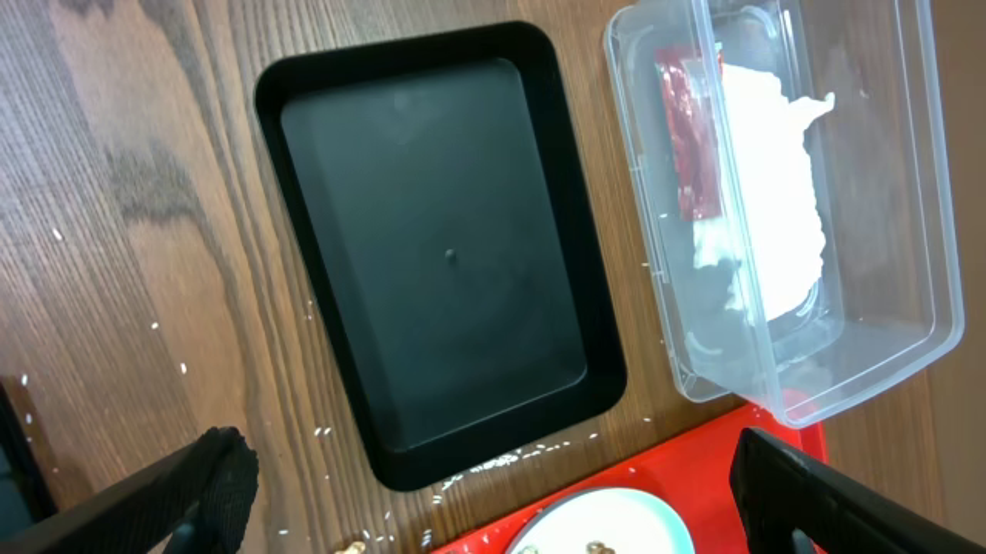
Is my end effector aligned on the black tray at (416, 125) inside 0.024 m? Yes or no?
No
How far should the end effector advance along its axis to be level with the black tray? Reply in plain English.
It's 0.281 m.
